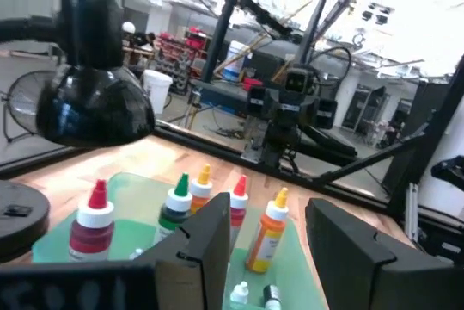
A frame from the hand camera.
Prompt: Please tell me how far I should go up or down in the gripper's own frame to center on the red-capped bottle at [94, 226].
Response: down 7.9 centimeters

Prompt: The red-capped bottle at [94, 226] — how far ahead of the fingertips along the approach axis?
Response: 10.3 centimeters

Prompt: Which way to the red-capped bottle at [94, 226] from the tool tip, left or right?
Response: left

